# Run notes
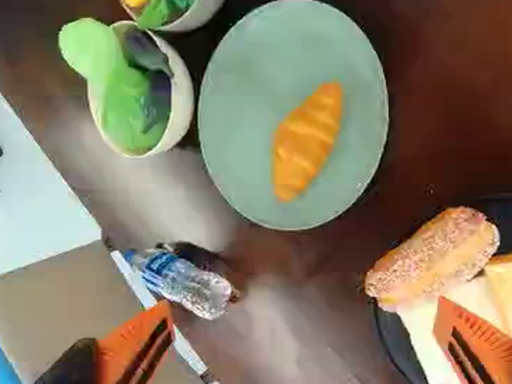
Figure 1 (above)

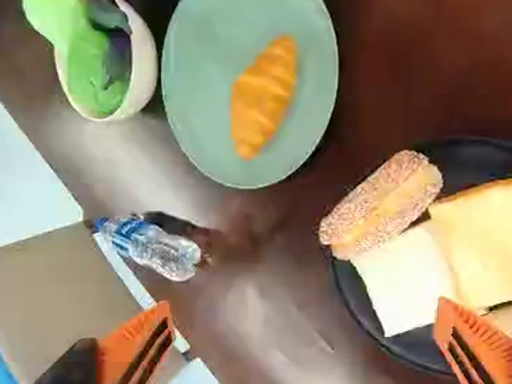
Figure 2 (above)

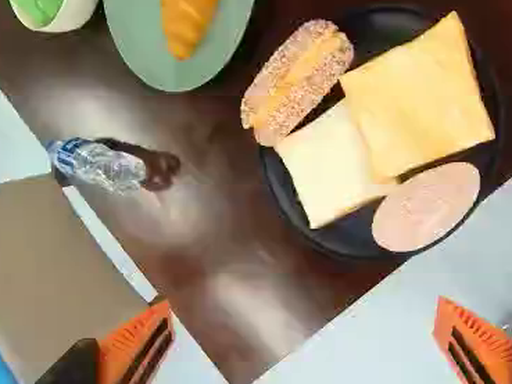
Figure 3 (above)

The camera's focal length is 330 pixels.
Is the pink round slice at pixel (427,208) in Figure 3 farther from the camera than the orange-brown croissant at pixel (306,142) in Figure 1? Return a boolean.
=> false
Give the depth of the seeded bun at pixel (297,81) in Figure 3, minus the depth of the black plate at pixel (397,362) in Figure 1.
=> -8.0 cm
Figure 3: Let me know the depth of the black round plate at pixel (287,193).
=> 40.6 cm
